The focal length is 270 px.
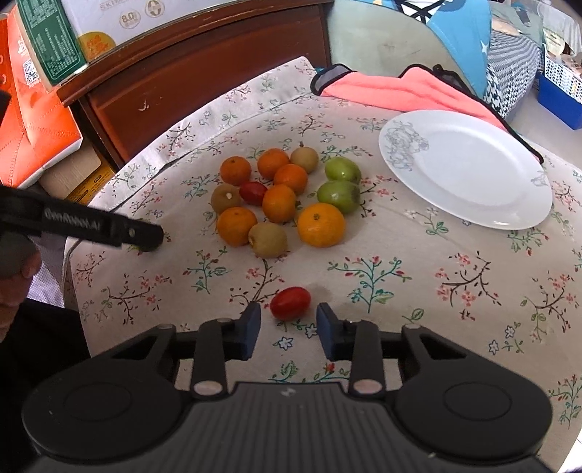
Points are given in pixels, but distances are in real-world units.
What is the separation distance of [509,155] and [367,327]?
30.4 centimetres

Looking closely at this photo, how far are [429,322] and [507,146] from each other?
0.841 feet

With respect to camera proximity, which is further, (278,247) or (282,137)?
(282,137)

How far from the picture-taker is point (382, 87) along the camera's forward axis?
320mm

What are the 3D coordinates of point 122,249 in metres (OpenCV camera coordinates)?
(-0.175, 0.005, 0.251)

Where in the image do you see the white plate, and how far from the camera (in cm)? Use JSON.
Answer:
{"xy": [469, 182], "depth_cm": 21.6}

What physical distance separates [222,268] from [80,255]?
20.7 centimetres

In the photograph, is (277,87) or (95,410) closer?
(95,410)

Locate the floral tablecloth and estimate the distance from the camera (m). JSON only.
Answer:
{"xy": [400, 254], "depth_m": 0.188}

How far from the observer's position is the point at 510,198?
19.4 centimetres

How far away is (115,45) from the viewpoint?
0.746ft

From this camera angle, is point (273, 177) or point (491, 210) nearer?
point (491, 210)

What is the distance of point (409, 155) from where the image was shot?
0.245 m

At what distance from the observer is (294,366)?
0.158 m

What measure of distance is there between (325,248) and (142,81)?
326mm

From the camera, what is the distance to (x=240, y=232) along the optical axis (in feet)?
0.685

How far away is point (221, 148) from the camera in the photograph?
326 millimetres

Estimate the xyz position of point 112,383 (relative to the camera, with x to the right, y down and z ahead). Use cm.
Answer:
(-4.3, 3.4, 5.0)

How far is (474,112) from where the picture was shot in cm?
26.8
